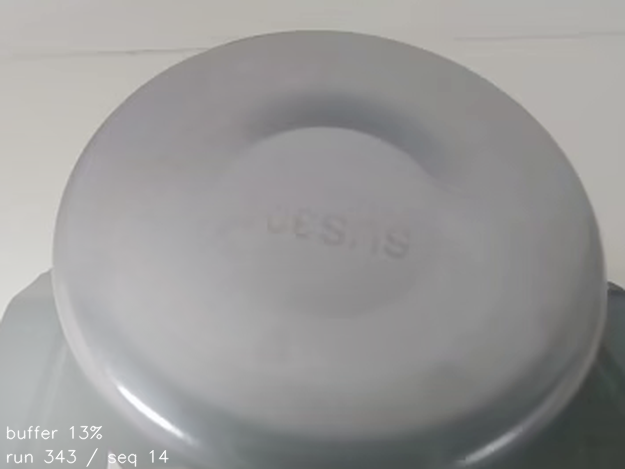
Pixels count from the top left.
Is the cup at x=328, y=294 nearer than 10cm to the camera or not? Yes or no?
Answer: Yes
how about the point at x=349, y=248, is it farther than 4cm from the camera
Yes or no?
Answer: Yes
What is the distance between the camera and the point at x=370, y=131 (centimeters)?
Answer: 6.8cm
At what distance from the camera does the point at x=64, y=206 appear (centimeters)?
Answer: 6.5cm
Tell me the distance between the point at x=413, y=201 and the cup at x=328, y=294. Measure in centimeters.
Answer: 1.2cm
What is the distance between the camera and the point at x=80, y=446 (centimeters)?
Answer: 6.8cm
